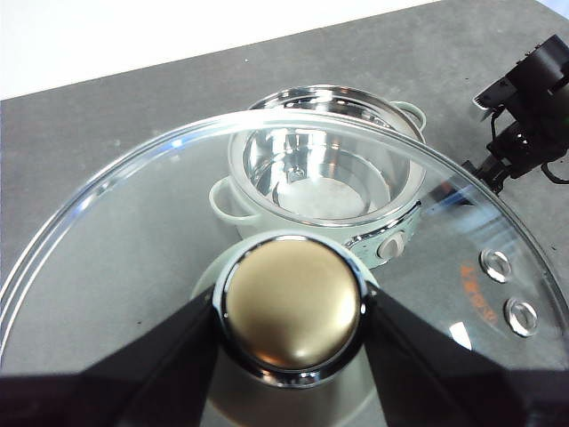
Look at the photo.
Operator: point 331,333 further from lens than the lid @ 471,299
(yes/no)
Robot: no
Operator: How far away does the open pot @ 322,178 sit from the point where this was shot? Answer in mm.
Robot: 471 millimetres
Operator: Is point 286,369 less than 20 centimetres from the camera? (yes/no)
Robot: yes
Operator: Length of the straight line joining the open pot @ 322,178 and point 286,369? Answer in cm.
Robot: 38.2 centimetres
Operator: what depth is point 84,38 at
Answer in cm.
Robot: 72.9 centimetres
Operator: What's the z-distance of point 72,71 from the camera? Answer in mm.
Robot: 762 millimetres
